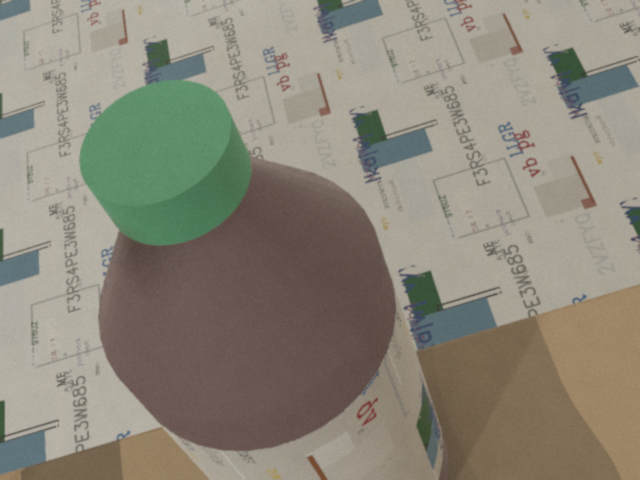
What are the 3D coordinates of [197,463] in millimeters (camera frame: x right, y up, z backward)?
(-31, -56, -244)

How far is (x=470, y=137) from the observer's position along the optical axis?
1400 millimetres

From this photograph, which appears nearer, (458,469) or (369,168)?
(458,469)

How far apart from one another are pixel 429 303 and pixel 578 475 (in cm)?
96.7

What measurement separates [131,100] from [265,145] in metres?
1.300

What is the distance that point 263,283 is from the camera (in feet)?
0.639

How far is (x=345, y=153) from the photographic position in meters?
1.438

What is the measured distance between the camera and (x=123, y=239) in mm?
200

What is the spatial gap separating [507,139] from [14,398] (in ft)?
2.538

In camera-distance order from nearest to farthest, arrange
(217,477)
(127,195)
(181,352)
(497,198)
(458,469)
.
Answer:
(127,195) < (181,352) < (217,477) < (458,469) < (497,198)

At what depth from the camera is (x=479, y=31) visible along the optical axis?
1.512 metres

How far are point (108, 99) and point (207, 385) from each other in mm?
1481

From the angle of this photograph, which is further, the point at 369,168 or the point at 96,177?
the point at 369,168

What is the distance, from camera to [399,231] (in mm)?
1338

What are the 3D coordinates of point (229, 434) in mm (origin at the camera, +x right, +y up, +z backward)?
(-20, -42, -211)

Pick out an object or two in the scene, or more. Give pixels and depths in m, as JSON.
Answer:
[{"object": "bottle", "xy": [251, 302], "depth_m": 0.195}]

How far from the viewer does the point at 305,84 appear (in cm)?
153.5

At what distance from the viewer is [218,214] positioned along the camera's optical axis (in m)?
0.182
